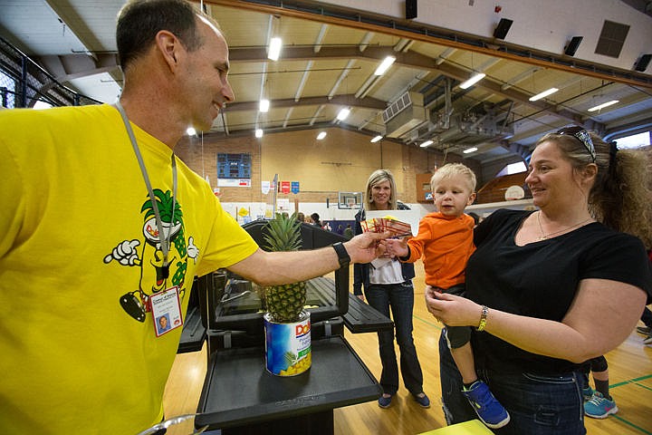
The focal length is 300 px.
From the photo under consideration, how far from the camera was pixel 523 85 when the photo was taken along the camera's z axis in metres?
9.86

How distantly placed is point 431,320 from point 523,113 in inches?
454

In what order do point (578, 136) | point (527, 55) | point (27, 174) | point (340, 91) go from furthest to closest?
point (340, 91) > point (527, 55) > point (578, 136) > point (27, 174)

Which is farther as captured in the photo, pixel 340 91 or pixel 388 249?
pixel 340 91

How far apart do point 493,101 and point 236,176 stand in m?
11.2

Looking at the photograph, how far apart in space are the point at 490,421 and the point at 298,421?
817 mm

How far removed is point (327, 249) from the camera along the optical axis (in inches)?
51.9

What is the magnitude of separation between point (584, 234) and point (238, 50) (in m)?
7.66

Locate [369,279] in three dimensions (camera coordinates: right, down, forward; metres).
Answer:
(0.35, 0.51, 2.44)

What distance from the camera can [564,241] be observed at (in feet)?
3.17

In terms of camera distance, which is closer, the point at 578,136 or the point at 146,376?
the point at 146,376

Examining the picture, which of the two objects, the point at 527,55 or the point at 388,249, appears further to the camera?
the point at 527,55

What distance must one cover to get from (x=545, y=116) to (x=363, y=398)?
1470cm

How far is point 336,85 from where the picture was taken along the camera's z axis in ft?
33.7

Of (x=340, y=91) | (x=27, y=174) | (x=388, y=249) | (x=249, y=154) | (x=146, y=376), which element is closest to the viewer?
(x=27, y=174)

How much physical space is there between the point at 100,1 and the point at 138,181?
18.0ft

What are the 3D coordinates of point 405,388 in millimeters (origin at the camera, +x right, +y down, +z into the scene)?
(715, 1540, 2676)

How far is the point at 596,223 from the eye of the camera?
38.6 inches

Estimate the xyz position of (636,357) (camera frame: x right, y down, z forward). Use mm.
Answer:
(3368, 1519, 3221)

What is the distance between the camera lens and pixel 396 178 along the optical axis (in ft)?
49.5

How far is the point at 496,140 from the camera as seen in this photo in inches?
548

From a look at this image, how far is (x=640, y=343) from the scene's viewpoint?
359cm

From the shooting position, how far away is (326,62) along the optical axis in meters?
8.60
